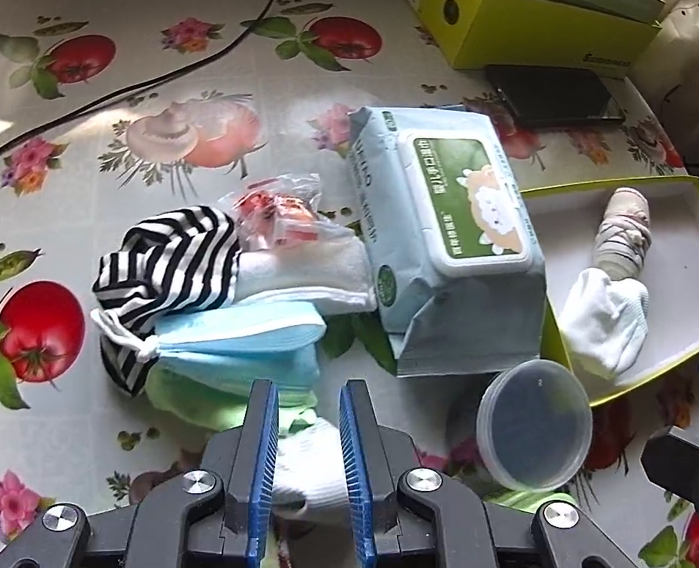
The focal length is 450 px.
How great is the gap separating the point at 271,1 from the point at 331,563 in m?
0.457

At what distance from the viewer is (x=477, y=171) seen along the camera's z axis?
0.253 metres

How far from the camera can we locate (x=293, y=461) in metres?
0.195

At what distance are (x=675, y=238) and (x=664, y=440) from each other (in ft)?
1.188

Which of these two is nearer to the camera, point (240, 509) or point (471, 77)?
point (240, 509)

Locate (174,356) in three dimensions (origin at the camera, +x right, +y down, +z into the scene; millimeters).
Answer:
(-80, 34, 196)

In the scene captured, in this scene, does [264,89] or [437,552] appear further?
[264,89]

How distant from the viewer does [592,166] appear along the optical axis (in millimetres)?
373

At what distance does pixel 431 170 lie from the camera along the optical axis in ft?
0.812

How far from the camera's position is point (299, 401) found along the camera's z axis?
235 millimetres

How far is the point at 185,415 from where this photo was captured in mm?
218

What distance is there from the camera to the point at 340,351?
268 millimetres

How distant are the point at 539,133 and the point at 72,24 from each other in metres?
0.460

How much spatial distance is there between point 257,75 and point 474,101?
7.53 inches

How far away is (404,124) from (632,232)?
19.1cm

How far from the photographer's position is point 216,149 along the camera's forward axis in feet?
0.995

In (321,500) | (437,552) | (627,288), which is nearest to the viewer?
(437,552)

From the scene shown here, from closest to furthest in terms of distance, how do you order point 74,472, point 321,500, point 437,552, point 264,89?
point 437,552 < point 321,500 < point 74,472 < point 264,89

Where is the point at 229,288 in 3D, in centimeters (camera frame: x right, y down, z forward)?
(-6.5, 0.3, 23.7)

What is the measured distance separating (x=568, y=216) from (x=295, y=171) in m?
0.221

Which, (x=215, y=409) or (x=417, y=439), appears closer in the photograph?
(x=215, y=409)

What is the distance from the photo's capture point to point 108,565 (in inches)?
2.41

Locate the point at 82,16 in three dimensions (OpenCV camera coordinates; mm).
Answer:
(-260, -270, 333)
